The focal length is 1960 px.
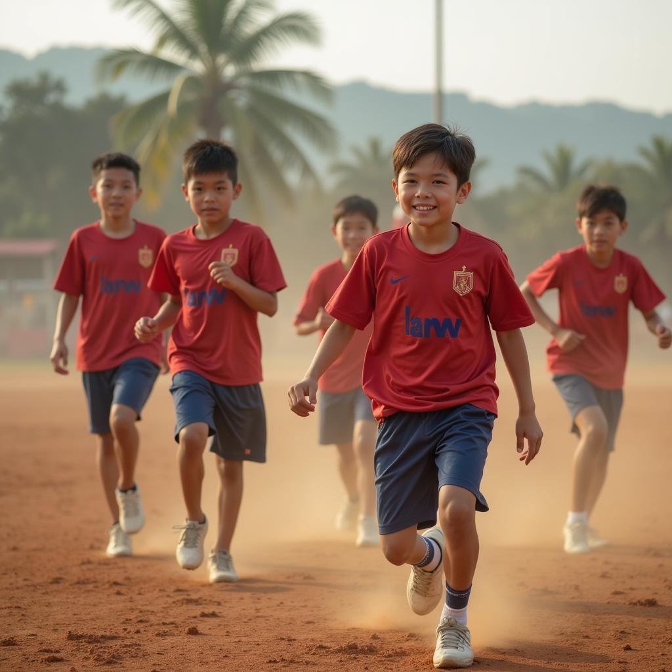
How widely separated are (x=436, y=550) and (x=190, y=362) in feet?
8.55

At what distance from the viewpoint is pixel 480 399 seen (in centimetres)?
746

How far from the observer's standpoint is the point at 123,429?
11.3 m

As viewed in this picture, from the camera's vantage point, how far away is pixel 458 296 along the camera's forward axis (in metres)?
7.49

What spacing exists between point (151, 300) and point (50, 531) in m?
2.18

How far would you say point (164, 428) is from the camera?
26141mm

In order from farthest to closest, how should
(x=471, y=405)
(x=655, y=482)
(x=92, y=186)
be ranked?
(x=655, y=482) → (x=92, y=186) → (x=471, y=405)

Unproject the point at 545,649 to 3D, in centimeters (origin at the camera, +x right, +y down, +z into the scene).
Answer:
(83, 124, 775)

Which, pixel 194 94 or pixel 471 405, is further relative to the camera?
pixel 194 94

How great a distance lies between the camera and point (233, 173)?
10.6 m

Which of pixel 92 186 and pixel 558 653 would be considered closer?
pixel 558 653

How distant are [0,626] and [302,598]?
1706 mm

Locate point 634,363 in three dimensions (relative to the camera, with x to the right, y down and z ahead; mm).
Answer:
(9127, 853, 60094)

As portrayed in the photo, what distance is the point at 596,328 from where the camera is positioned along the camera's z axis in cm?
1227

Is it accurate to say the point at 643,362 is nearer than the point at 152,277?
No

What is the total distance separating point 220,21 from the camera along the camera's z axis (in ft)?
187

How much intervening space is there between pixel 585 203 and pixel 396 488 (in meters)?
5.11

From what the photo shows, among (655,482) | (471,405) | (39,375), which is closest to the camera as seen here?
(471,405)

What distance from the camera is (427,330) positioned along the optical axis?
752 cm

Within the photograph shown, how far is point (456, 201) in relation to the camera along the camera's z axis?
25.4 feet

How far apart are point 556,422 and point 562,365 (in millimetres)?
13236

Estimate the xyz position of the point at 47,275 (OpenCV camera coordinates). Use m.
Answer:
(-11.49, -2.39, 78.25)

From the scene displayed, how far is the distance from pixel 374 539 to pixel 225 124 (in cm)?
4657
